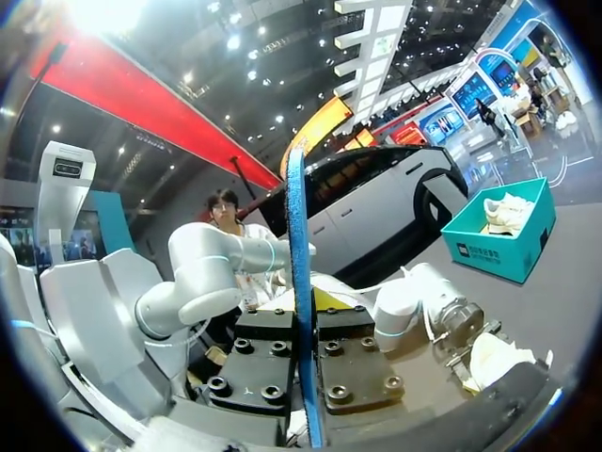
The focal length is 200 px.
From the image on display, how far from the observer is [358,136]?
6223 mm

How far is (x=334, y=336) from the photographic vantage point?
0.246ft

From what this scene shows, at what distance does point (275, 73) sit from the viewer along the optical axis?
15.042 feet

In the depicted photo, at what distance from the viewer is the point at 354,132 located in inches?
250.14

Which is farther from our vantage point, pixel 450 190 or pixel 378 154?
pixel 378 154

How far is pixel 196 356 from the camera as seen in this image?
56.32 inches

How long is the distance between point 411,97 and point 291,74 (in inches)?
199.01

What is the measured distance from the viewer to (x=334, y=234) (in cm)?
256.4

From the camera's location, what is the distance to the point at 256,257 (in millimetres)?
469

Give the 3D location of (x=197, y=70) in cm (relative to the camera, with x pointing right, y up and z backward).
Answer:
(-268.2, 363.6, -340.4)

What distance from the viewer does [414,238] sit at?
245.8 centimetres

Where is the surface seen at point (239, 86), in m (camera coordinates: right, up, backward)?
(-1.818, 3.609, -4.451)

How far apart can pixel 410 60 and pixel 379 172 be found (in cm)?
657.8

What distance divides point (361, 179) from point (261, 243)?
232.1 cm

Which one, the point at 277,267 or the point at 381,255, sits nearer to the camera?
the point at 277,267

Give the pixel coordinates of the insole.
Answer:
(299, 245)

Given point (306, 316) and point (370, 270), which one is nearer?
point (306, 316)

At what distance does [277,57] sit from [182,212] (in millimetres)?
5593
